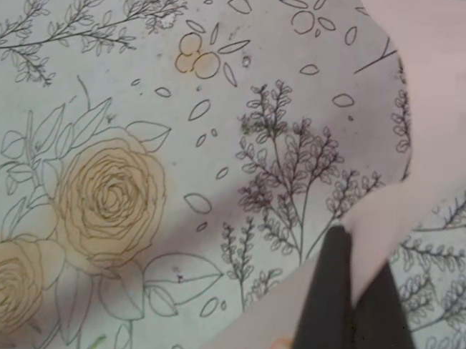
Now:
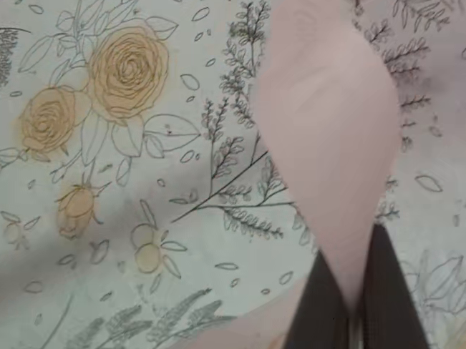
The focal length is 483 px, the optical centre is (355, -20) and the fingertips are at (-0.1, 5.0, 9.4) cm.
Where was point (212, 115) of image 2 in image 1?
[235, 245]
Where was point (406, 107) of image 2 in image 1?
out of view
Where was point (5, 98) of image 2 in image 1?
out of view
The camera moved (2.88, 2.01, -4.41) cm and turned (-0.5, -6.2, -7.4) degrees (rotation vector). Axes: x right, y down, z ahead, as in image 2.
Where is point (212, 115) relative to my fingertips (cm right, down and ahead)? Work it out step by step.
Same point in image 1: (235, 245)
Lens distortion: small
Corrected for the turn = (235, 245) rotated by (0.5, 6.2, 7.4) degrees = (258, 219)
Shift in y = 219 − 115 = 104 px
Pixels from centre = 219 − (-20) = 239 px
Depth = (focal length × move down − pixels from centre × move ahead) / shift = (483 × 2.01 − 239 × (-4.41)) / 104 = (970.83 − (-1053.99)) / 104 = 2024.82 / 104 = 19.5 cm
Right of the camera ≈ -5.7 cm
Down from the camera ≈ 5.1 cm
From the fingertips = (right, down, depth) − fingertips = (-5.7, 5.1, 19.5) − (-0.1, 5.0, 9.4) = (-5.6, 0.1, 10.1) cm
Is that point where the fingertips would close? no
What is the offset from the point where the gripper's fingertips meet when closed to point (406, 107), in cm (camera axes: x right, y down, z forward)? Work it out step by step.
Same point in image 1: out of view, so can't triangulate
Estimated depth ≈ 19.0 cm
Right of the camera ≈ 2.0 cm
Down from the camera ≈ 4.7 cm
From the fingertips = (right, down, depth) − fingertips = (2.0, 4.7, 19.0) − (-0.1, 5.0, 9.4) = (2.1, -0.3, 9.6) cm
Is that point where the fingertips would close? no
